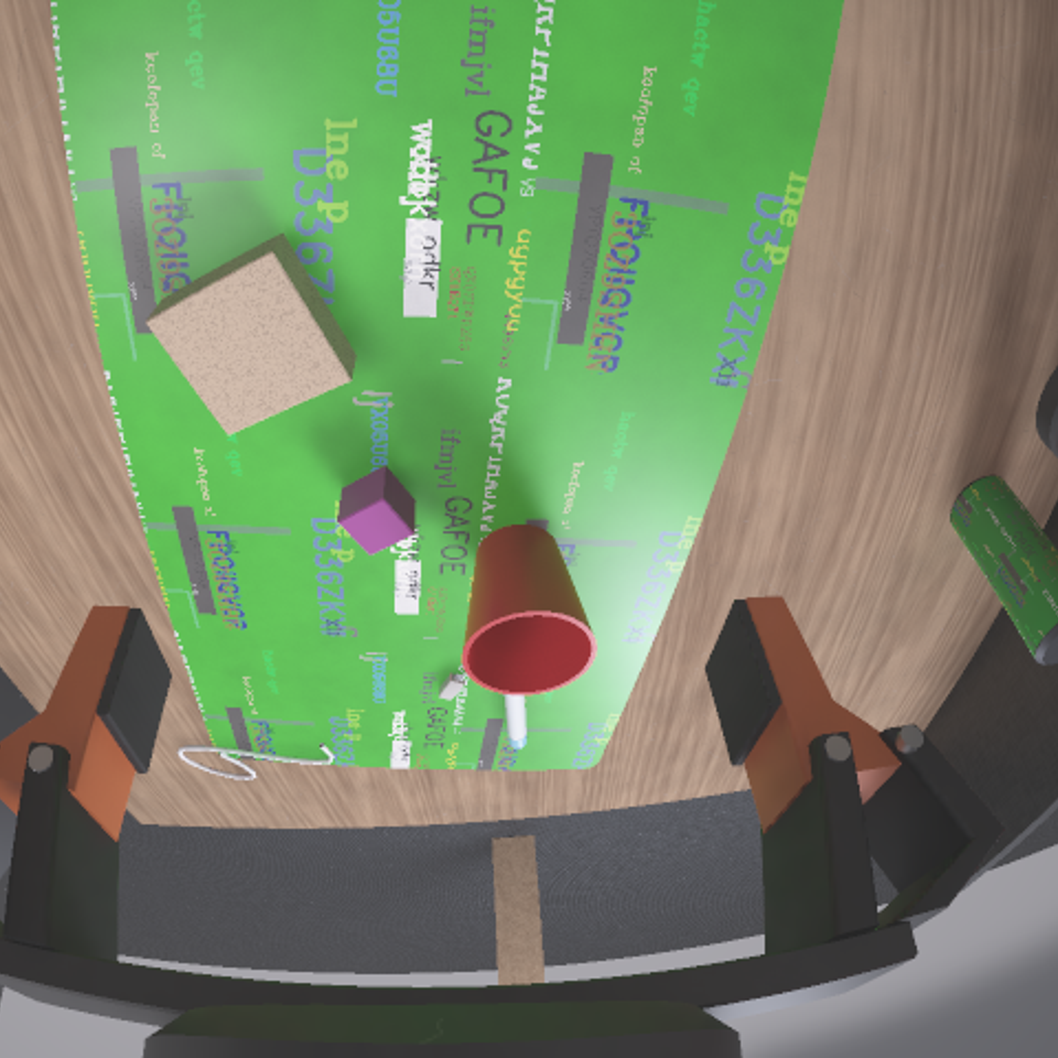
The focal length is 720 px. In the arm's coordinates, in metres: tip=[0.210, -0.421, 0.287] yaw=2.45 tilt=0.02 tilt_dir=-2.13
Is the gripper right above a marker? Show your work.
Marker: pixel (516, 719)
Where the gripper would land: (433, 226)
Gap right in the image ≈ 0.061 m
Gap up in the image ≈ -0.372 m
Image right, in the arm's axes = (cos(yaw), sin(yaw)) = (cos(2.45), sin(2.45)) = (-0.770, 0.638)
Image up, in the arm's axes = (-sin(yaw), cos(yaw)) = (-0.638, -0.770)
Move = gap right · image right + gap up · image up = 0.061 · (-0.770, 0.638) + (-0.372) · (-0.638, -0.770) = (0.190, 0.325) m
New position = tip + move = (0.210, -0.421) + (0.190, 0.325) = (0.400, -0.096) m
Distance to move = √(0.190² + 0.325²) = 0.376 m
Lined up (within 0.02 m)? 0.376 ≥ 0.02, so no
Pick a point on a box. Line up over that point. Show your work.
Box: pixel (254, 336)
Where the gripper would land: (433, 226)
Gap right in the image ≈ -0.083 m
Gap up in the image ≈ -0.041 m
Image right, in the arm's axes = (cos(yaw), sin(yaw)) = (cos(2.45), sin(2.45)) = (-0.770, 0.638)
Image up, in the arm's axes = (-sin(yaw), cos(yaw)) = (-0.638, -0.770)
Move = gap right · image right + gap up · image up = -0.083 · (-0.770, 0.638) + (-0.041) · (-0.638, -0.770) = (0.090, -0.021) m
New position = tip + move = (0.210, -0.421) + (0.090, -0.021) = (0.300, -0.442) m
Distance to move = √(0.090² + (-0.021)²) = 0.092 m
Lined up before moving (within 0.02 m)? 0.092 ≥ 0.02, so no
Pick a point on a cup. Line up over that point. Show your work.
Cup: pixel (527, 644)
Where the gripper would land: (433, 226)
Gap right in the image ≈ 0.055 m
Gap up in the image ≈ -0.237 m
Image right, in the arm's axes = (cos(yaw), sin(yaw)) = (cos(2.45), sin(2.45)) = (-0.770, 0.638)
Image up, in the arm's axes = (-sin(yaw), cos(yaw)) = (-0.638, -0.770)
Move = gap right · image right + gap up · image up = 0.055 · (-0.770, 0.638) + (-0.237) · (-0.638, -0.770) = (0.109, 0.218) m
New position = tip + move = (0.210, -0.421) + (0.109, 0.218) = (0.319, -0.203) m
Distance to move = √(0.109² + 0.218²) = 0.244 m
Lined up before moving (within 0.02 m)? 0.244 ≥ 0.02, so no
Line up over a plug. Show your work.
Plug: pixel (452, 686)
Where the gripper would land: (433, 226)
Gap right in the image ≈ 0.011 m
Gap up in the image ≈ -0.336 m
Image right, in the arm's axes = (cos(yaw), sin(yaw)) = (cos(2.45), sin(2.45)) = (-0.770, 0.638)
Image up, in the arm's axes = (-sin(yaw), cos(yaw)) = (-0.638, -0.770)
Move = gap right · image right + gap up · image up = 0.011 · (-0.770, 0.638) + (-0.336) · (-0.638, -0.770) = (0.206, 0.266) m
New position = tip + move = (0.210, -0.421) + (0.206, 0.266) = (0.416, -0.155) m
Distance to move = √(0.206² + 0.266²) = 0.336 m
Lined up before moving (within 0.02 m)? 0.336 ≥ 0.02, so no
